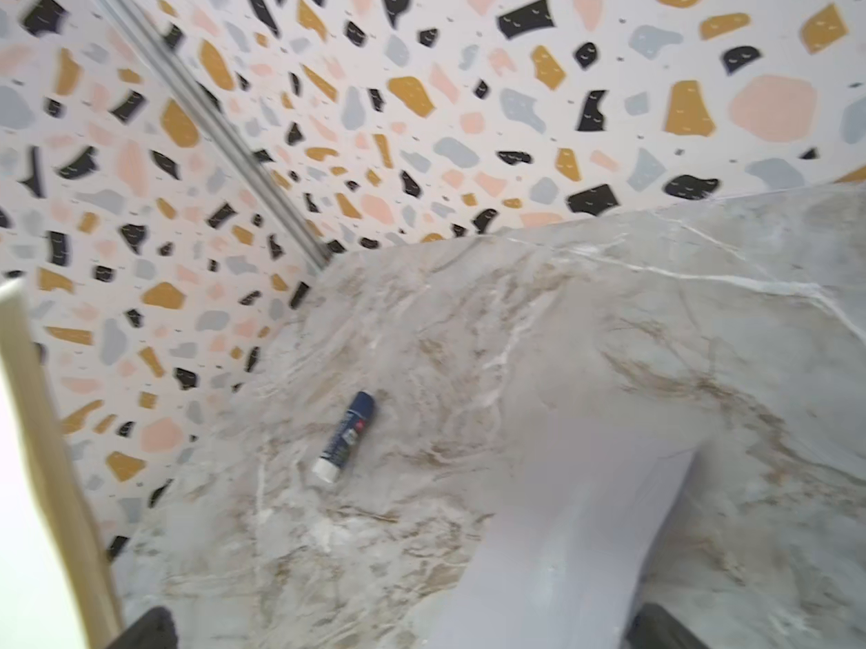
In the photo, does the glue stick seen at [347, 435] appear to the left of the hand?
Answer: Yes
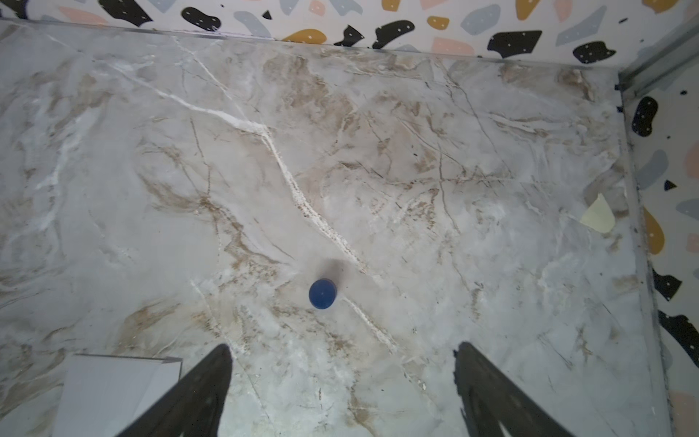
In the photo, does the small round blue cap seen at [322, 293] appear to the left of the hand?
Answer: Yes
